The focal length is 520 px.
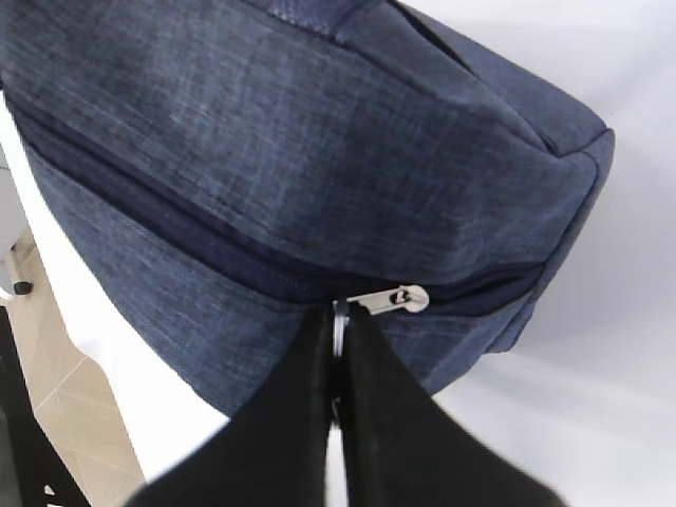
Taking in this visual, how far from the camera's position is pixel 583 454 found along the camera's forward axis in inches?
10.08

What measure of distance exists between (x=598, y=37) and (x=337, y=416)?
0.273 meters

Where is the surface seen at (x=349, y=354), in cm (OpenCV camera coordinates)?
(0.2, 2.2, 9.4)

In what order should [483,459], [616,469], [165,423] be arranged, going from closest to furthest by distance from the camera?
[483,459] < [616,469] < [165,423]

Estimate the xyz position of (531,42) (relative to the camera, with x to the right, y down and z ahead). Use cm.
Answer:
(11.3, -11.3, 30.8)

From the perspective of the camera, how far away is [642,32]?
277 mm

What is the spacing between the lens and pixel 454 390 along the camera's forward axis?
0.967 feet

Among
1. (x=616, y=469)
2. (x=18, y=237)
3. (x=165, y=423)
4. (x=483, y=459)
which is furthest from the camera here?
(x=18, y=237)

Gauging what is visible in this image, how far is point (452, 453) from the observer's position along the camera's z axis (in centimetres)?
6.6

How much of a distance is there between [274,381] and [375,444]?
0.076 feet

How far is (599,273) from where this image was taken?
10.54 inches

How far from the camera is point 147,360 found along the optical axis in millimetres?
426

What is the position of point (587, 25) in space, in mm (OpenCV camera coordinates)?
(139, -117, 293)

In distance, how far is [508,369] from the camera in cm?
28.2

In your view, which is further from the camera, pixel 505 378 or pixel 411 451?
pixel 505 378

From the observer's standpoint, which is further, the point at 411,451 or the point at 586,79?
the point at 586,79

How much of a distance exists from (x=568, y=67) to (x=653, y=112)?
52 mm

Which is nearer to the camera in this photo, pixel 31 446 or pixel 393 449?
pixel 393 449

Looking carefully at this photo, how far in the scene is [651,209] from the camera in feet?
0.853

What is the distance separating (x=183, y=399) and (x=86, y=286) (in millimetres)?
166

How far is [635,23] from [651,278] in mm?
136

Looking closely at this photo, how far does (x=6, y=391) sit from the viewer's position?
48.6cm

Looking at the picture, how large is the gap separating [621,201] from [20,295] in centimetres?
227.2
